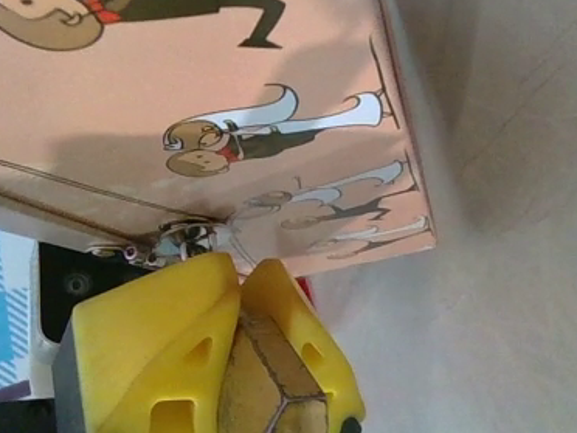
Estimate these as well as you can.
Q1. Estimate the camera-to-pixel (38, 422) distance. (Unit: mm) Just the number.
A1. 158

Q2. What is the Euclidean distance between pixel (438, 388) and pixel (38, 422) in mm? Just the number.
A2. 185

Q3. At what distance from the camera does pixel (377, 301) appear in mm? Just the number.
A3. 334

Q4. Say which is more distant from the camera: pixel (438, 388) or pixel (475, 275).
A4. pixel (438, 388)

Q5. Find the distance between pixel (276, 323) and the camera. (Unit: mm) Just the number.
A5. 114

